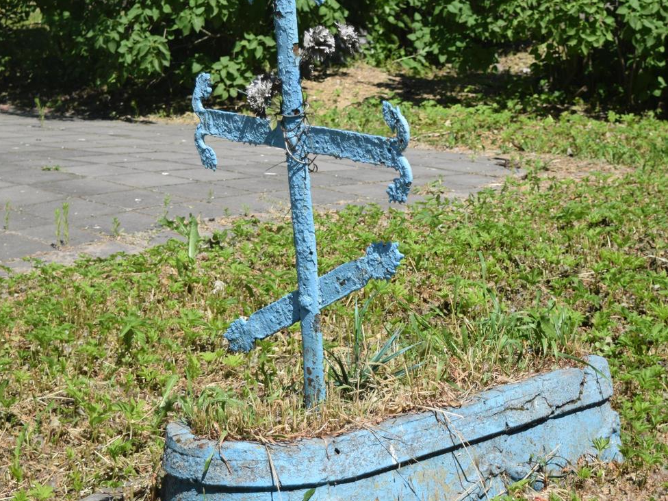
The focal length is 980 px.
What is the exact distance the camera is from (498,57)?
12.9 metres

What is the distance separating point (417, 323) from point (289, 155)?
96cm

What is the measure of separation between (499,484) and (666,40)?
7.80 metres

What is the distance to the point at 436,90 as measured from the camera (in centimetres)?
1159

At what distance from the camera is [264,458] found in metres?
2.73

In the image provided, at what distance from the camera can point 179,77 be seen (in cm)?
1151

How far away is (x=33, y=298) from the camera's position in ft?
15.5

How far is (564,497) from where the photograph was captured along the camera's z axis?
3088mm

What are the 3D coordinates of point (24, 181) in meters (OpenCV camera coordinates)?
(-2.30, -0.51, 7.39)

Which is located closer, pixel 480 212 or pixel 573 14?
pixel 480 212

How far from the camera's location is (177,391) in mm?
3743

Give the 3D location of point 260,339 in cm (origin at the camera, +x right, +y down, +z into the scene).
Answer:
(-26, 31, 342)

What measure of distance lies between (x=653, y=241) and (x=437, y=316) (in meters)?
1.72

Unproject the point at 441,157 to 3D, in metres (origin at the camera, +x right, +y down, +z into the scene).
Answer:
(0.94, -0.82, 8.57)

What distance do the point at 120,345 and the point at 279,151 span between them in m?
4.84

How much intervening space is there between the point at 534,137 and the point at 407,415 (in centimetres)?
641

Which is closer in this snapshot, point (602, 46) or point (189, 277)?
point (189, 277)

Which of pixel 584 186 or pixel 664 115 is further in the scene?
pixel 664 115

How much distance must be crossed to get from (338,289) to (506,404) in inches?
25.4

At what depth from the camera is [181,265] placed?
5074mm

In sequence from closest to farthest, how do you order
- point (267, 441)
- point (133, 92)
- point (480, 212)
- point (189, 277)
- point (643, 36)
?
point (267, 441) → point (189, 277) → point (480, 212) → point (643, 36) → point (133, 92)

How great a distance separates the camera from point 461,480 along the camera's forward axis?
2990 millimetres

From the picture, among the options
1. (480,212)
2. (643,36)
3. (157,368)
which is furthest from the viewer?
(643,36)
